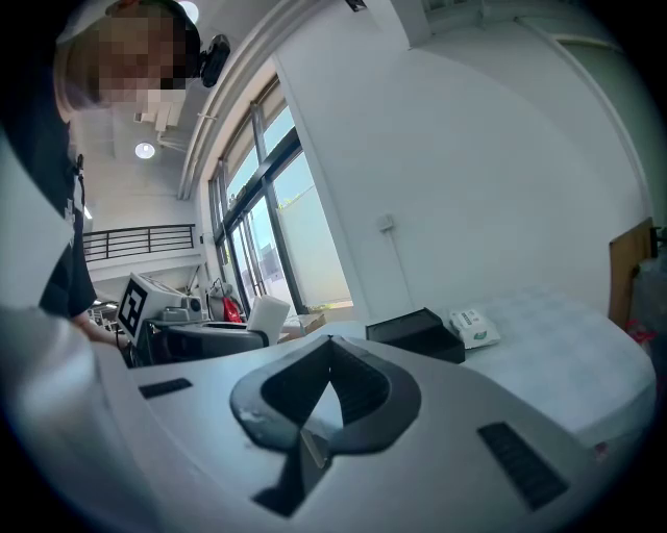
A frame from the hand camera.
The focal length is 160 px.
* **the spot at pixel column 303, row 196 depth (from camera):** 163 cm.
* **the spot at pixel column 265, row 194 distance from lens:** 190 cm.
* **the spot at pixel column 208, row 161 or the spot at pixel column 266, row 251 in front:** The spot at pixel column 266, row 251.
* **farther from camera (the spot at pixel column 345, row 194 vs the spot at pixel column 431, row 345):** The spot at pixel column 345, row 194.
* **Euclidean the spot at pixel column 431, row 345–the spot at pixel column 266, row 251:** 217 cm.
* **camera range to the spot at pixel column 331, row 227:** 106 cm.
